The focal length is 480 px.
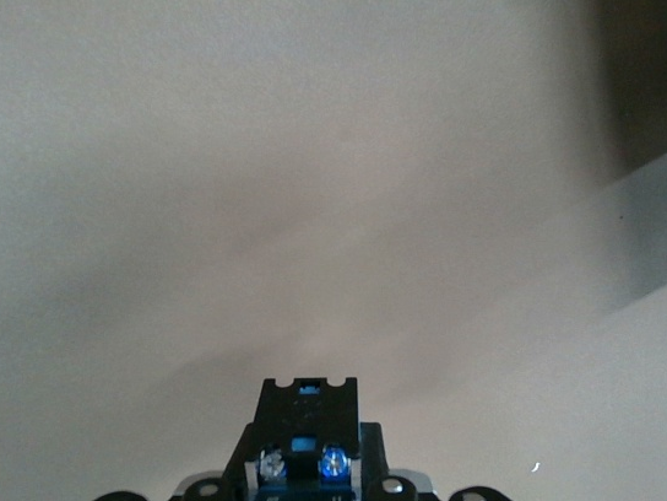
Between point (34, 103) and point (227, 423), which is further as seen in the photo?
point (227, 423)

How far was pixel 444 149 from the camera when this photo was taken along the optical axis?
192 millimetres

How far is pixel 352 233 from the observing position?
0.198m

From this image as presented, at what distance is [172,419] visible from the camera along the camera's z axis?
214mm

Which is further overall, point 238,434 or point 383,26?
point 238,434

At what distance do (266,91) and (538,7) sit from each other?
107 millimetres

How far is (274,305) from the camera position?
0.666 feet

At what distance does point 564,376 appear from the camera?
25.2 centimetres

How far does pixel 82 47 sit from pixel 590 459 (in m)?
0.333

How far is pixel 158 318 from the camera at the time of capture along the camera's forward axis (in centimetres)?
19.5

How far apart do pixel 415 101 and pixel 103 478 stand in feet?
0.714

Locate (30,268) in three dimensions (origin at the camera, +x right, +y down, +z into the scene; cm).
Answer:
(-11.4, 0.7, 17.9)

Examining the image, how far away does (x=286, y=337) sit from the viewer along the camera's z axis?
8.26 inches

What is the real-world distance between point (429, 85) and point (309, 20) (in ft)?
0.164

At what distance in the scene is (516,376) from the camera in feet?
0.804

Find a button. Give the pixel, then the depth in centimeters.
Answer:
[302,443], 11.5 centimeters

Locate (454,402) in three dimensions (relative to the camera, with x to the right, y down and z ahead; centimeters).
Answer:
(6.3, 7.9, 24.3)

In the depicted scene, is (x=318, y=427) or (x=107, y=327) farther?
(x=107, y=327)
